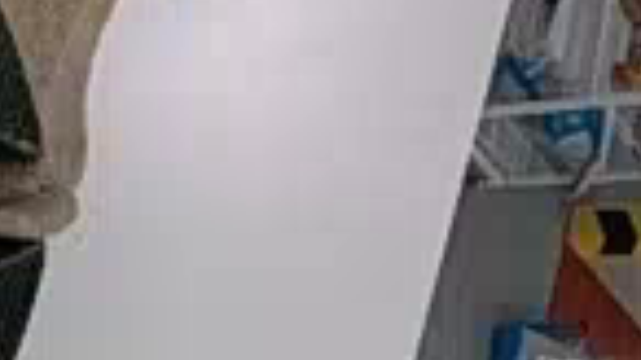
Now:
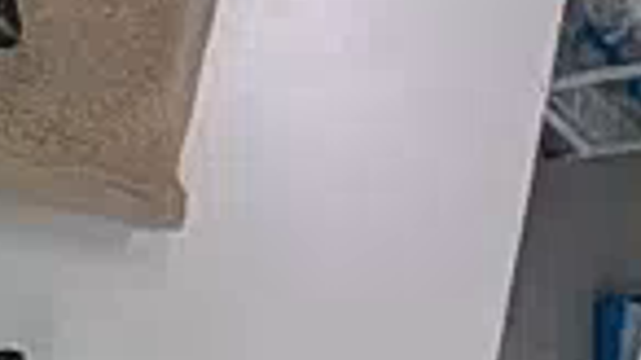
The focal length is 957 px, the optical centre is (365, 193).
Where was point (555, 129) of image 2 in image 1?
[469, 156]
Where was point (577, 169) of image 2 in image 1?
[488, 196]
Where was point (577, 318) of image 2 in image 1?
[475, 342]
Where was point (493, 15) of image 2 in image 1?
[435, 51]
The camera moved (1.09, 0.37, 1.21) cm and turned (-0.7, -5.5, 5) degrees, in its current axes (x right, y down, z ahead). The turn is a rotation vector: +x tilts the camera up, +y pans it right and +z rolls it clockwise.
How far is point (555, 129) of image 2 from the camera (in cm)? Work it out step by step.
Match in image 1: (469, 156)
Lens distortion: small
With the camera's turn undone = (469, 156) rotated by (0.7, 5.5, -5) degrees = (559, 131)
Parallax in x = 559 - 555 = 4 px, too small to triangulate
Estimated depth: about 189.0 cm
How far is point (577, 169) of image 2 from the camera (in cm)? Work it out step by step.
Match in image 1: (488, 196)
Lens distortion: small
With the camera's turn undone = (488, 196) rotated by (0.7, 5.5, -5) degrees = (582, 169)
Parallax in x = 582 - 577 = 5 px, too small to triangulate
Estimated depth: about 200.1 cm
